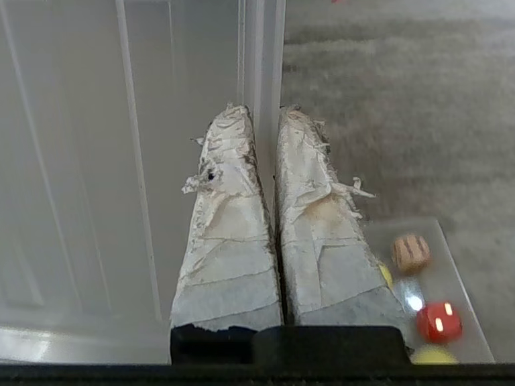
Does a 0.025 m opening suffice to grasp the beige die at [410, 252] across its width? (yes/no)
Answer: no
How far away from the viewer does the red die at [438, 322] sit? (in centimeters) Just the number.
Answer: 62.7
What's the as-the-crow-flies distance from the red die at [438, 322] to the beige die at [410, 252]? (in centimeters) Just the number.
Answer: 10.8
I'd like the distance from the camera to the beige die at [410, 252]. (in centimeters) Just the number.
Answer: 69.0
